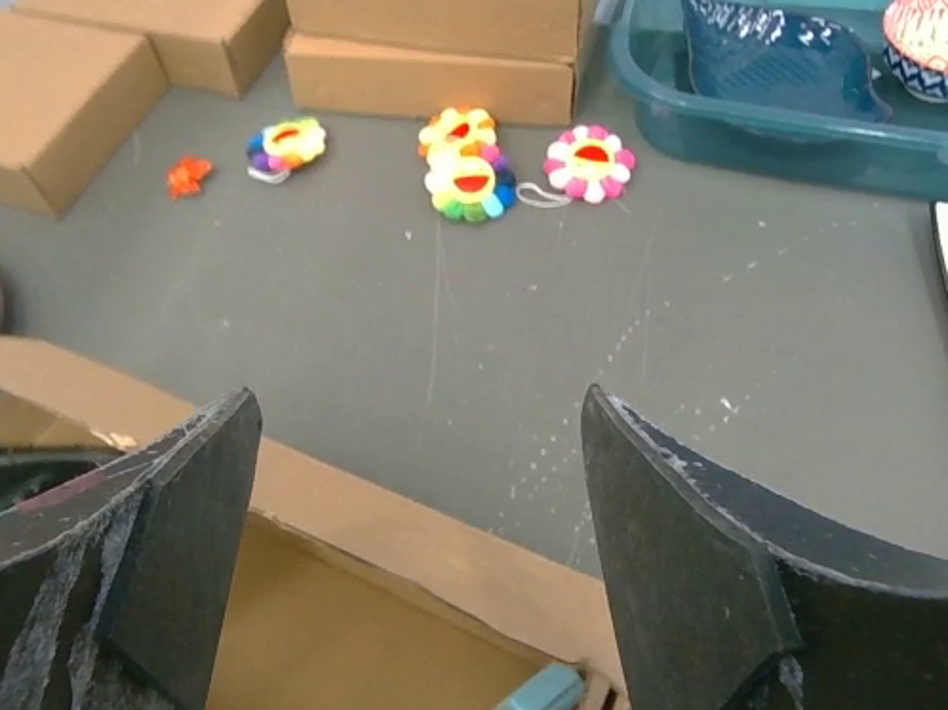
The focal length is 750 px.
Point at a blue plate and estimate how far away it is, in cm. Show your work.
Location: (762, 56)
Endpoints: (689, 45), (873, 72)
Apparent span = √((873 - 689)² + (72 - 45)²) = 186 px
Physical span ≈ 15.3 cm
Distance from the camera = focal length × physical span / apparent span = 750 × 15.3 / 186 = 61.7 cm
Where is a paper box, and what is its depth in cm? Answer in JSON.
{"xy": [385, 621], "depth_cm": 43.1}
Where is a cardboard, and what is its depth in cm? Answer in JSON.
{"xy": [4, 107], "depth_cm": 65.7}
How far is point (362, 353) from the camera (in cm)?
55.0
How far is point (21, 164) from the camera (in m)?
0.613
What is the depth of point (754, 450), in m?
0.477
